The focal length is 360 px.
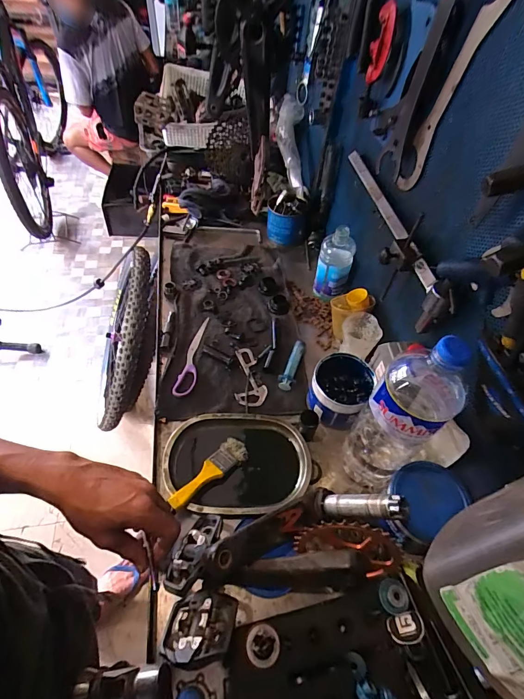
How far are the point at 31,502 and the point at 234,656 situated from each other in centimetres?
113.2

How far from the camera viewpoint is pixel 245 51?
548 mm

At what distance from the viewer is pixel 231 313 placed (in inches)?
30.09

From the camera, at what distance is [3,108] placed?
161.0 centimetres

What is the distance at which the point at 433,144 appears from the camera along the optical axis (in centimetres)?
50.3

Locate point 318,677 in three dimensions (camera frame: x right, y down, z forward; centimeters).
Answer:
(6.2, 36.1, 39.2)

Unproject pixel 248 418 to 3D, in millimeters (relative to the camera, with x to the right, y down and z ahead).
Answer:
(-23, 117, 599)

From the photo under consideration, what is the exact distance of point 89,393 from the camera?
5.113 ft

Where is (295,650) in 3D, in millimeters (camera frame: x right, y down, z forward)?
(38, 338, 400)

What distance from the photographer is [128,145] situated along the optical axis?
2132 millimetres

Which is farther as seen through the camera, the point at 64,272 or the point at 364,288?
the point at 64,272

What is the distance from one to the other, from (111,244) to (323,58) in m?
1.749

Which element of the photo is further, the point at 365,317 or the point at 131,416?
the point at 131,416

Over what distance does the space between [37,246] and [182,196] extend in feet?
5.437

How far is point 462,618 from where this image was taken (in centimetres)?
10.8

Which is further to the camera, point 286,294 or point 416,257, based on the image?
point 286,294

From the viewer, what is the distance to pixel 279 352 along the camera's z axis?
69.1 cm

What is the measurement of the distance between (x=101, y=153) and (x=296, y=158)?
73.13 inches

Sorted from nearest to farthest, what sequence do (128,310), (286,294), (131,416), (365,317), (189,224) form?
(365,317), (286,294), (189,224), (128,310), (131,416)

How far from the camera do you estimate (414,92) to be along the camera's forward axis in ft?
1.650

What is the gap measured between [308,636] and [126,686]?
0.200 metres

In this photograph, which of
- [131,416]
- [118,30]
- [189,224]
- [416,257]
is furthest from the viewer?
[118,30]

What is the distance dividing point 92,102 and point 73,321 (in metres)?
1.223
